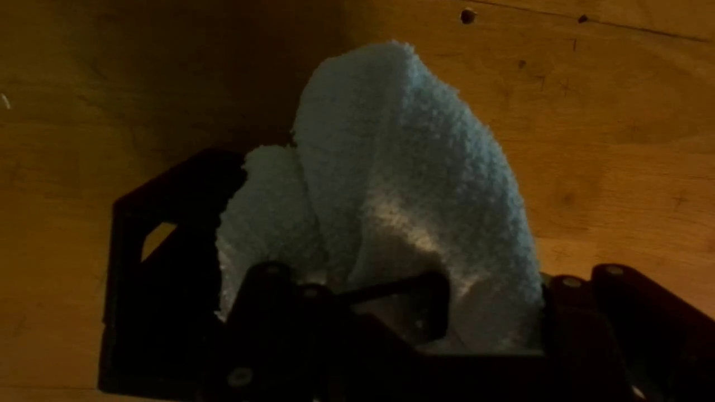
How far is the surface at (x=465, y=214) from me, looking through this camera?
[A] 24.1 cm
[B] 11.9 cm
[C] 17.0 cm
[B] 11.9 cm
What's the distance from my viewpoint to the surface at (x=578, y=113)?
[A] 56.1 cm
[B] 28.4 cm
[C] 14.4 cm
[B] 28.4 cm
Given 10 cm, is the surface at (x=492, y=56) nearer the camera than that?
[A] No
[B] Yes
[A] No
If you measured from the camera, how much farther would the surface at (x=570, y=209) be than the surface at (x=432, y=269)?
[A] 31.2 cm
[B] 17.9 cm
[B] 17.9 cm
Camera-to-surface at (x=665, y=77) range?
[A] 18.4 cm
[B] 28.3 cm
[B] 28.3 cm
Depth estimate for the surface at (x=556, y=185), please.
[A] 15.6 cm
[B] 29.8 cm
[B] 29.8 cm
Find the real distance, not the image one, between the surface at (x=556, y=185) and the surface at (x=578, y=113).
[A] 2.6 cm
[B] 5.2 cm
[B] 5.2 cm
